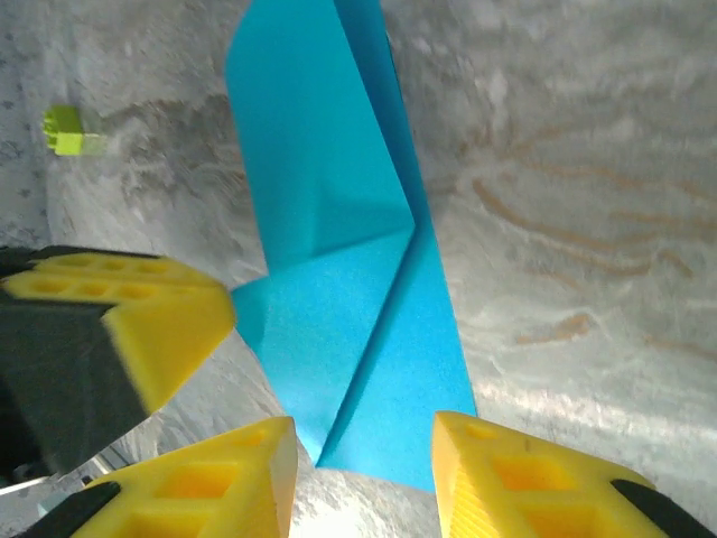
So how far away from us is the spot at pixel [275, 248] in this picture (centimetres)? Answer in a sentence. The distance from the camera to the spot at pixel [275, 248] is 21.3 centimetres.
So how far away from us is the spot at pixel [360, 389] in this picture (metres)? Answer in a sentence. Relative to the camera, the spot at pixel [360, 389] sits at a depth of 0.188 metres.
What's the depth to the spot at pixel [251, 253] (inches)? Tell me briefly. The depth of the spot at pixel [251, 253] is 9.1 inches.
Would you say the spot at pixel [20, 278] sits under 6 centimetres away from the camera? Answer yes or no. No.
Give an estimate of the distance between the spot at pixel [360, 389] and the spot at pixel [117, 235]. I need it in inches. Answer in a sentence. A straight line from the spot at pixel [360, 389] to the spot at pixel [117, 235] would be 11.8 inches long.
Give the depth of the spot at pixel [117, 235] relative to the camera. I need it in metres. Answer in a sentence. The camera sees the spot at pixel [117, 235] at a depth of 0.382 metres.
